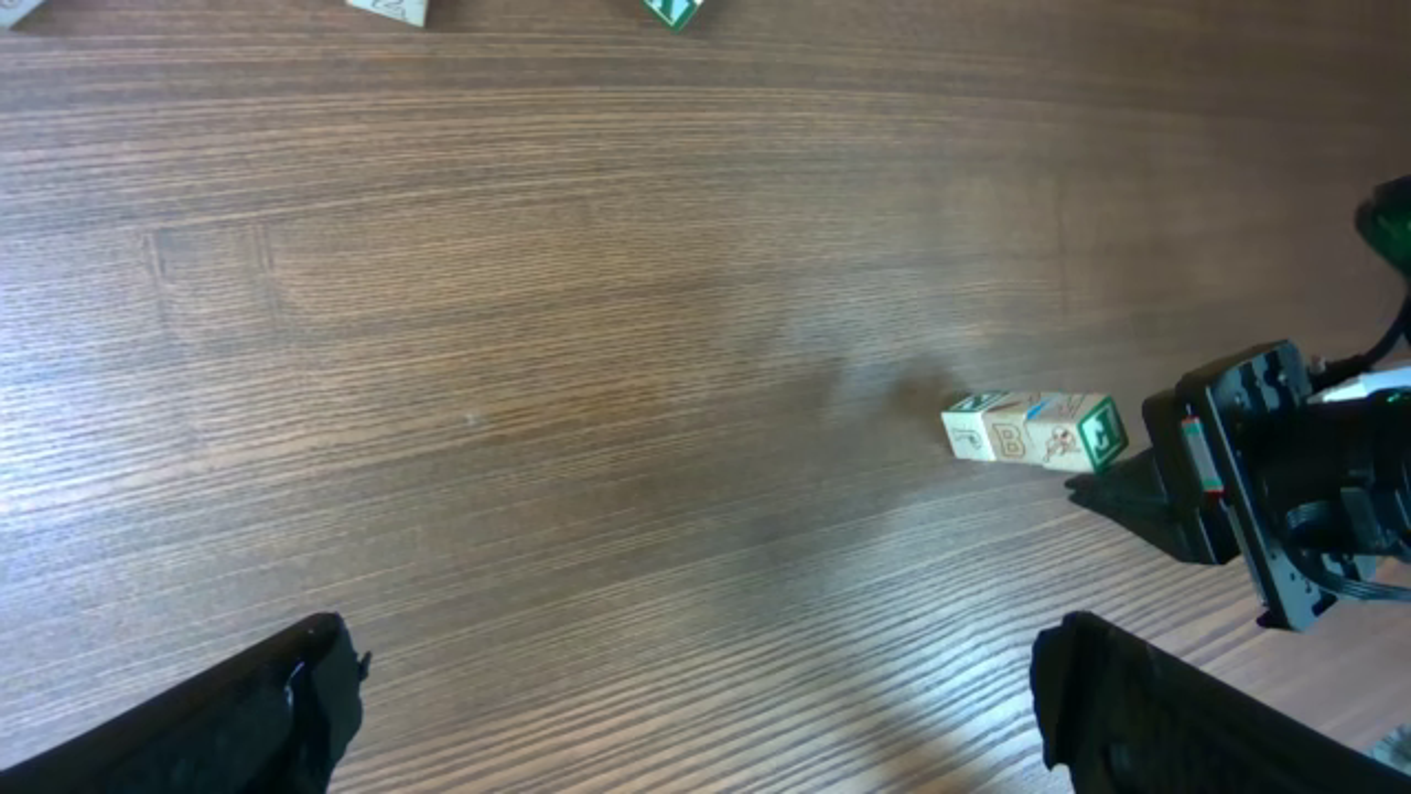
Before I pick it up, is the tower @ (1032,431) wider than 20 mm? yes
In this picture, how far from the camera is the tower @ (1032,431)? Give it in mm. 363
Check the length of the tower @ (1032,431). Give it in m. 0.095
